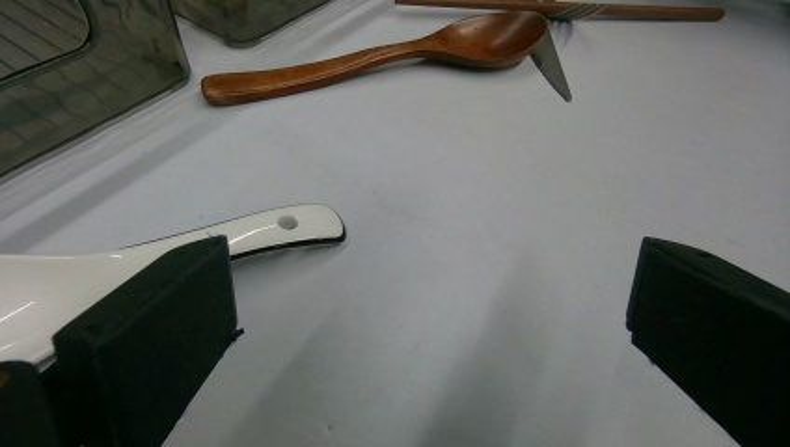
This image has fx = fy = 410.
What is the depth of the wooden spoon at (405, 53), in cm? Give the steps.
Actual size: about 17.6 cm
Endpoints: (201, 82), (546, 33)
Apparent size = sqrt((546 - 201)^2 + (82 - 33)^2) = 348 px
Depth = focal length * actual size / apparent size = 410 * 17.6 / 348 = 20.7 cm
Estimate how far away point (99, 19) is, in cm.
13.9
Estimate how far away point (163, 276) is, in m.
0.067
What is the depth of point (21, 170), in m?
0.143
